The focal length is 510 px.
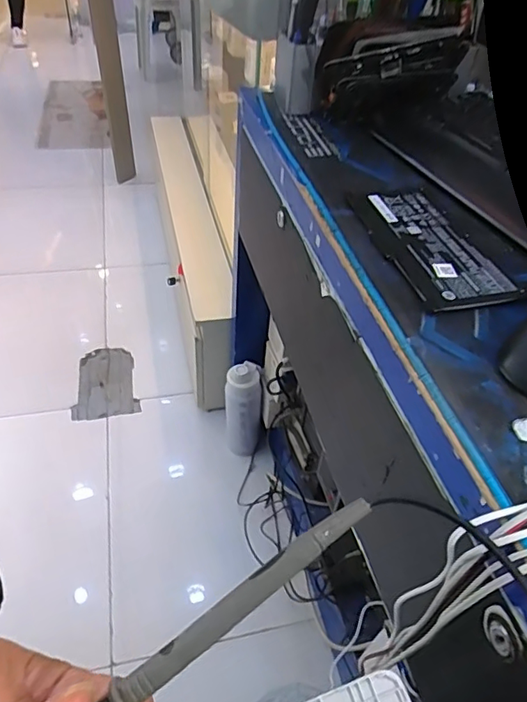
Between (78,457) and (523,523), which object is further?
(78,457)

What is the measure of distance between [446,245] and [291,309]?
54.5 centimetres

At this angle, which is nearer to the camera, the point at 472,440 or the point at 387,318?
the point at 472,440

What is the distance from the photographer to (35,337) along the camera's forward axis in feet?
6.279

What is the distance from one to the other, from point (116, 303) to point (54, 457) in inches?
27.66

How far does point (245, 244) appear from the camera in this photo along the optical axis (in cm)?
94.6

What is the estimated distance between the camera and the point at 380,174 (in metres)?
0.568

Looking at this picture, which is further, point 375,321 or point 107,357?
point 107,357

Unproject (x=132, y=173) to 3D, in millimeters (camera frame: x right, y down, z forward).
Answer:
(-590, -800, 2301)

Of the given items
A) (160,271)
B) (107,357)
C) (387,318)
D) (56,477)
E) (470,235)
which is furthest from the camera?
(160,271)

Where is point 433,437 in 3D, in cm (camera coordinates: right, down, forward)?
(11.2, 5.7, 33.8)

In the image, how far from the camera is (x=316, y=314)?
0.968m

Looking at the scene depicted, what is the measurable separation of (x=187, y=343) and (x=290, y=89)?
634 mm

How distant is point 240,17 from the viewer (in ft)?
2.528

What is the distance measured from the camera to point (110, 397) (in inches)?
53.50

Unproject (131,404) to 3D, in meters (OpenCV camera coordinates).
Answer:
(-0.341, 0.138, 1.318)

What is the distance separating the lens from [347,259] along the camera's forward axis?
0.447 m

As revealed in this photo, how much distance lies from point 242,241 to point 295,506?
52.4cm

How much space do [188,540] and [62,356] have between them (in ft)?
3.787

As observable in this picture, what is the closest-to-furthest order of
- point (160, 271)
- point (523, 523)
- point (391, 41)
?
point (523, 523) → point (391, 41) → point (160, 271)

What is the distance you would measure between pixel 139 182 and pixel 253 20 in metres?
1.599

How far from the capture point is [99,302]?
6.178ft

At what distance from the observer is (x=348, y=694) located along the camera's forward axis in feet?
0.897
